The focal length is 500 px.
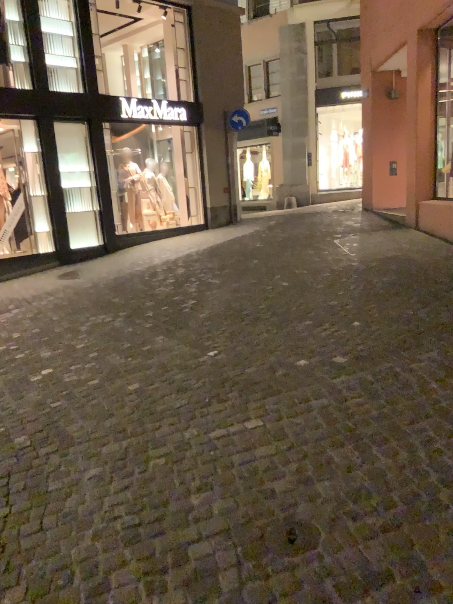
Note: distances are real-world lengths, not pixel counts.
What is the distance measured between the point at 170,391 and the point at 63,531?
4.55 ft

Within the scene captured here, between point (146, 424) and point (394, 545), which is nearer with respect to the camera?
point (394, 545)

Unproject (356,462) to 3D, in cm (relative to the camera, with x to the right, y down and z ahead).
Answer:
(60, 77, 231)

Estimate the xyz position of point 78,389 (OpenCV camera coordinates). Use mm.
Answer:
(-1107, 705, 3773)

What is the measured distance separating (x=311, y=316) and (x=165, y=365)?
1391mm

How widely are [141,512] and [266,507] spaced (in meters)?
0.55

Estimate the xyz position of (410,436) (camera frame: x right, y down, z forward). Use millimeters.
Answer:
(903, 689, 2455)

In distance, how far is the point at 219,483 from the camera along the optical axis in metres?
2.32

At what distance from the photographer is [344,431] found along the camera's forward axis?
8.52 ft

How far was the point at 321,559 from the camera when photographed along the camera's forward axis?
5.82 feet

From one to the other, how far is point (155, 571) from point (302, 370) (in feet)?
6.07

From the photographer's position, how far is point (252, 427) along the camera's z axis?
9.20 feet

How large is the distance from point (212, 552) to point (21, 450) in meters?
1.58

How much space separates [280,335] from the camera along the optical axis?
417cm

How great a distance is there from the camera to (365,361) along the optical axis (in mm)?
3420

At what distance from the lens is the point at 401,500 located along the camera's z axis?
79.1 inches

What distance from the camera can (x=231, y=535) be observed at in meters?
1.97

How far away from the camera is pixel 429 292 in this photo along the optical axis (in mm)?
4594

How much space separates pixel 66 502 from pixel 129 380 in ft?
4.81
